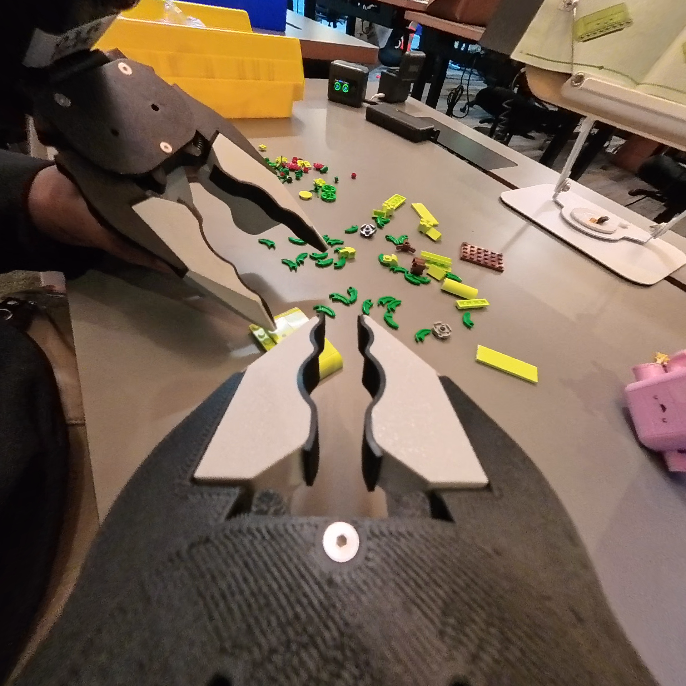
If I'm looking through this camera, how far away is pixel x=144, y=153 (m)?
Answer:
Looks like 0.155 m.
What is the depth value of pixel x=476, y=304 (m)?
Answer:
Pixel x=476, y=304 sits about 0.268 m away.
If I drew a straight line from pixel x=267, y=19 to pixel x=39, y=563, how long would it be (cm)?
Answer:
Approximately 101.4 cm.
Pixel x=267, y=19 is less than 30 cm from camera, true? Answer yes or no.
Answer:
no
